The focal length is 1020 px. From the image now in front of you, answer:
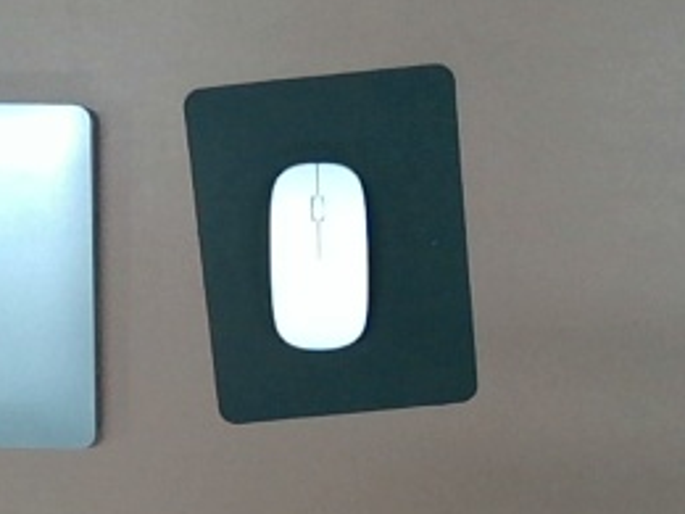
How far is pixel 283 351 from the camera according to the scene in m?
0.642

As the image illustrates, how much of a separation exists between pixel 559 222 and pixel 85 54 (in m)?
0.307

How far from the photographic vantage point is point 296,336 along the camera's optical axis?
2.048 feet

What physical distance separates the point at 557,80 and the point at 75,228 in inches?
12.05

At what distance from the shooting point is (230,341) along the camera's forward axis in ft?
2.103

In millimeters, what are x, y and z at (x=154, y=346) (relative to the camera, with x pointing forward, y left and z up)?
(640, 119, -57)

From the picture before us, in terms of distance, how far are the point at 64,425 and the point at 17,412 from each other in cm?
3.1

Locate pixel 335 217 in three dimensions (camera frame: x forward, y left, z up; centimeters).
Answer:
(61.8, 0.4, 2.3)

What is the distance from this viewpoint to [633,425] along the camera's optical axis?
0.651 metres

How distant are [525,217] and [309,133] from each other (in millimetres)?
143

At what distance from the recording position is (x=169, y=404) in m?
0.643

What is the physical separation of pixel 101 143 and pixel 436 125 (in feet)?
0.671

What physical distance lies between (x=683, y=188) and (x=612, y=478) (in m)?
0.189

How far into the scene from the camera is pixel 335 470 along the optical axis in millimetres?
649

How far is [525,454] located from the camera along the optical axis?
65.1cm

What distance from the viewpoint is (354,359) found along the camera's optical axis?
64.3cm

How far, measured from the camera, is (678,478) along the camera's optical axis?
2.149 ft

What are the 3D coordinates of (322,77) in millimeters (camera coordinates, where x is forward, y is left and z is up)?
(630, 12, 108)
